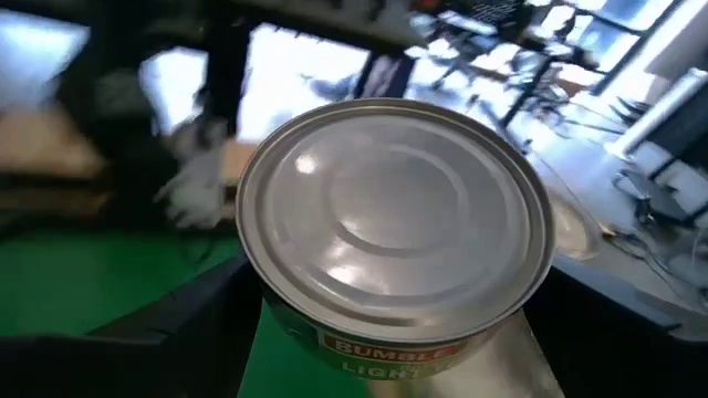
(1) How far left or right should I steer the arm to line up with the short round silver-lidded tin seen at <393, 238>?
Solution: Left 3 mm.
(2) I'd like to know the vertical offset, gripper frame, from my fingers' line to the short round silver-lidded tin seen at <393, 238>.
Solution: Up 16 mm.
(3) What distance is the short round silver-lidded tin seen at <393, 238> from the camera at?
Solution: Roughly 88 mm.
